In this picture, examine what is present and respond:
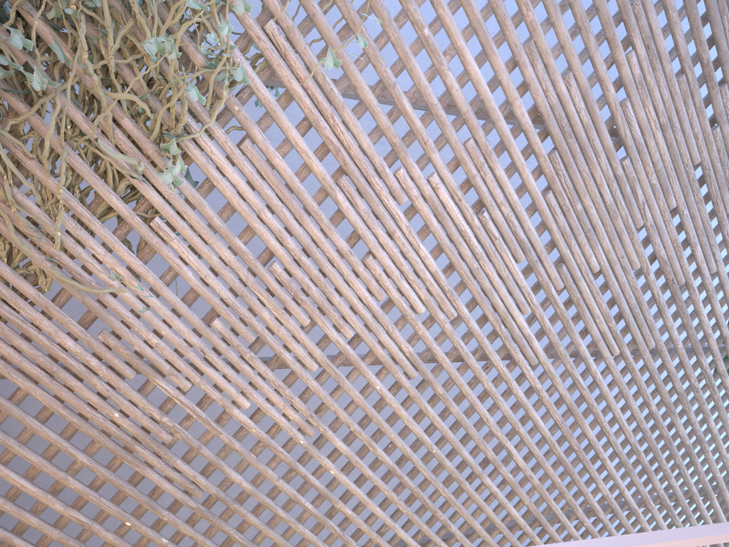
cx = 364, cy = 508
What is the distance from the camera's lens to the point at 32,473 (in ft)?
5.61

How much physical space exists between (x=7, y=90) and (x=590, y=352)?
2.08m

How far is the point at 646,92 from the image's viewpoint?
6.51 feet

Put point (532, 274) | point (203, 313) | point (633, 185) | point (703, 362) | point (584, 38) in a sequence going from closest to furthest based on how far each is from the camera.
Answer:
point (584, 38) < point (633, 185) < point (703, 362) < point (203, 313) < point (532, 274)

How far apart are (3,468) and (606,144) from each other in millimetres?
2186

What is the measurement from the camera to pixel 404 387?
2.06 metres

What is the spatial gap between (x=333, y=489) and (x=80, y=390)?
0.90 metres

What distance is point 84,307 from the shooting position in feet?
9.10

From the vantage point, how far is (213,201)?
2765mm

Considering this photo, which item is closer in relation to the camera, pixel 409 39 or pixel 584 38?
pixel 584 38

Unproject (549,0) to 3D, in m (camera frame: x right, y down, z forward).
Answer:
(0.55, -1.51, 1.74)

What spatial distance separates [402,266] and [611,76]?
2295mm

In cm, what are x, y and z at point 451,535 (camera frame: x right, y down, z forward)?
(38, 11, 253)

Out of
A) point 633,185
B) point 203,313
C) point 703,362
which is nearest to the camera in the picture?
point 633,185

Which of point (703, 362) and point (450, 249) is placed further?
point (703, 362)

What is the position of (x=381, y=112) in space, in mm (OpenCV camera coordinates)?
(50, -1126, 1665)

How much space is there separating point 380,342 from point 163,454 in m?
0.81

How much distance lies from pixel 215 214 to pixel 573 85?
1.24 meters

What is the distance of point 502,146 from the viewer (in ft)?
6.28

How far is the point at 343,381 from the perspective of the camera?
1939 millimetres

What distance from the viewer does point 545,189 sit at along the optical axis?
2049 millimetres

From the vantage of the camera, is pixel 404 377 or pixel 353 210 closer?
pixel 353 210

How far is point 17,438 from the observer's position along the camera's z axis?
166 centimetres
